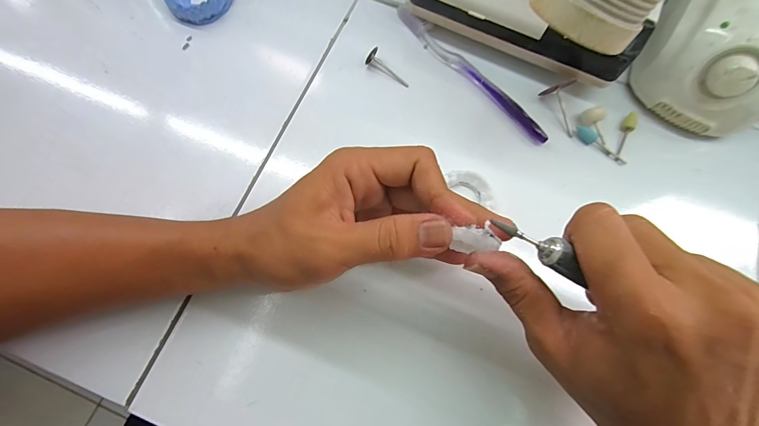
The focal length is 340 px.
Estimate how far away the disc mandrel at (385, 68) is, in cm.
30.5
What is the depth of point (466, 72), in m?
0.30
